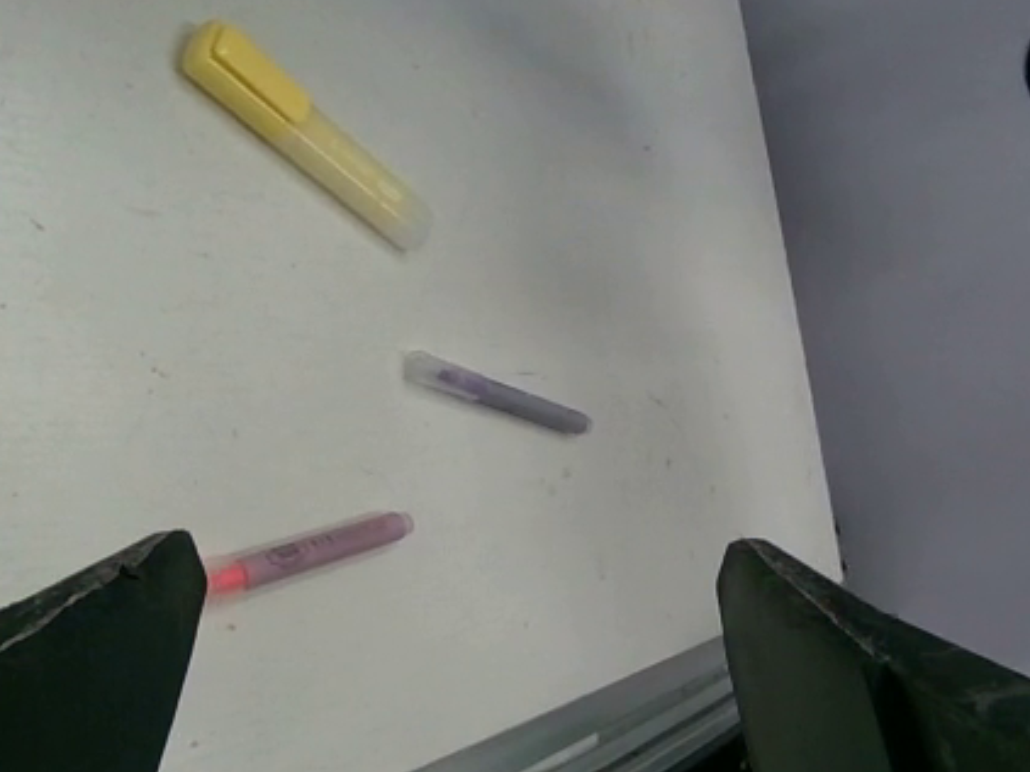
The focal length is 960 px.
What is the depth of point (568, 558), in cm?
46.4
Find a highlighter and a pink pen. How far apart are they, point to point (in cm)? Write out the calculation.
Highlighter: pixel (225, 62), depth ≈ 33.1 cm
Pink pen: pixel (252, 571), depth ≈ 32.1 cm
Offset across the image ≈ 17.6 cm
Depth offset = 33.1 - 32.1 = 1.0 cm
Straight-line distance = sqrt(offset across the image^2 + depth offset^2) = sqrt(17.6^2 + 1.0^2) = 17.6 cm
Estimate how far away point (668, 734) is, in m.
0.511
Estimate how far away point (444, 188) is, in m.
0.434
